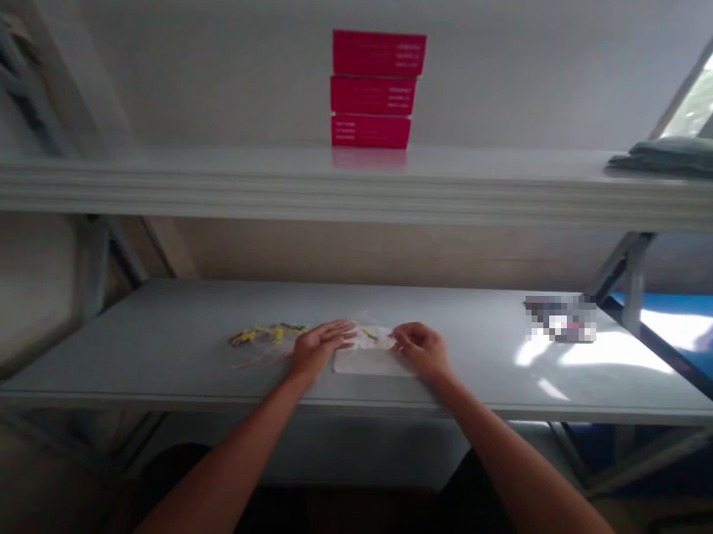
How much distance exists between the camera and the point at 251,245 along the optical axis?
3.252ft

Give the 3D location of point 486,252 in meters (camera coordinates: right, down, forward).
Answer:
(0.441, -0.063, 1.038)

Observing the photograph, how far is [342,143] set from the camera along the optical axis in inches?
17.28

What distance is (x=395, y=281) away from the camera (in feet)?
3.629

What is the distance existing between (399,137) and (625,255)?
0.641 meters

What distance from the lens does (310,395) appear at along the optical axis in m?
0.505

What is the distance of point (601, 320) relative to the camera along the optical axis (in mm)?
673

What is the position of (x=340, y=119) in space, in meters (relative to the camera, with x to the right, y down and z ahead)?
(-0.021, -0.259, 0.422)

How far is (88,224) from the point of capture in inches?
27.80

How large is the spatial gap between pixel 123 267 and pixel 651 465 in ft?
4.043

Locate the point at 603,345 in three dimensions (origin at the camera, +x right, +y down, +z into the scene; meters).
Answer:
(0.785, 0.333, 0.946)

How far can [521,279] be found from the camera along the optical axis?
1.061 meters

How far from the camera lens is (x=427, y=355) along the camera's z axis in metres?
0.468

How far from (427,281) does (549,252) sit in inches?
16.65

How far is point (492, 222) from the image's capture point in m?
0.258
